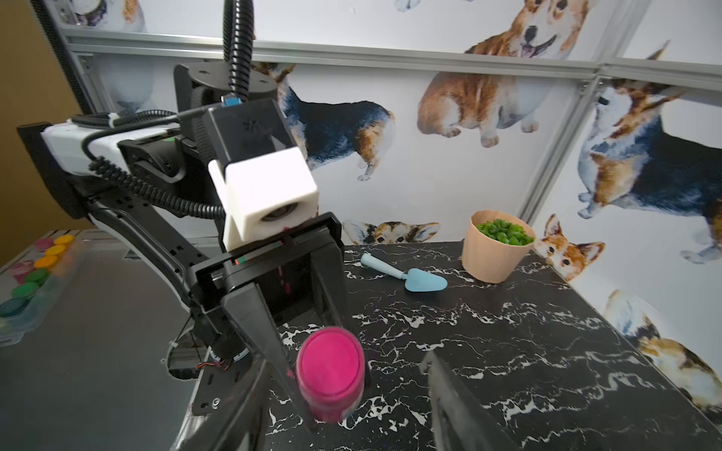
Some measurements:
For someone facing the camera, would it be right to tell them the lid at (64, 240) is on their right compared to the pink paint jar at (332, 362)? yes
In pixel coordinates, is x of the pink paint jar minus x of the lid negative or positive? positive
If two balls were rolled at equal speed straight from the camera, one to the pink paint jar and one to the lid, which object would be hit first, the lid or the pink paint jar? the pink paint jar
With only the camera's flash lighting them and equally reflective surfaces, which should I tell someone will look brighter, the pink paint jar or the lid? the pink paint jar
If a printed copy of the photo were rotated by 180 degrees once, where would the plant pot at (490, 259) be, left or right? left
